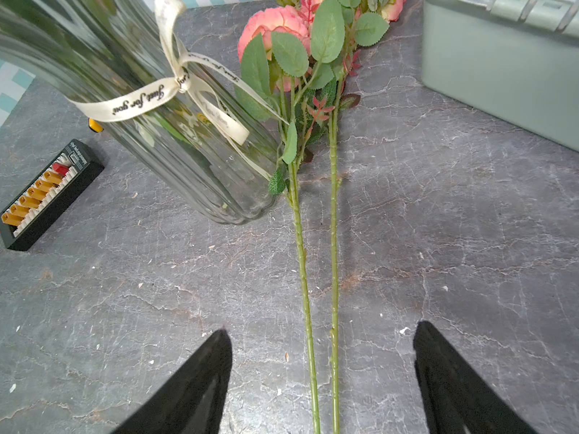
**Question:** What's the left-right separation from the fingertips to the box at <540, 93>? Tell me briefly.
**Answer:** Maybe 17.0 cm to the right.

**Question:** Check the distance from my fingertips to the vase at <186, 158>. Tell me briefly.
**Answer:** 15.4 cm.

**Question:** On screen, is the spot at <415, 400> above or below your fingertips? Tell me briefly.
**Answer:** The spot at <415, 400> appears below the fingertips in the picture.

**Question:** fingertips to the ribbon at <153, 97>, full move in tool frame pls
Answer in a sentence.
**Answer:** Shift 9.2 cm to the left, 8.0 cm up and 8.2 cm forward.

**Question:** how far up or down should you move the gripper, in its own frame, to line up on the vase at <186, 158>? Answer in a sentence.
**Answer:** The TCP, moving up or down in gripper coordinates to center on the vase at <186, 158>, needs to go 4.0 cm up.

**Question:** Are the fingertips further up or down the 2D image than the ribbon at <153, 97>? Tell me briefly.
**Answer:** In the 2D image, the fingertips appear further down.

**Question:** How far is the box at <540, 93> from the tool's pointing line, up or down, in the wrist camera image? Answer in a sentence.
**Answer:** Offset is 7.9 cm up.

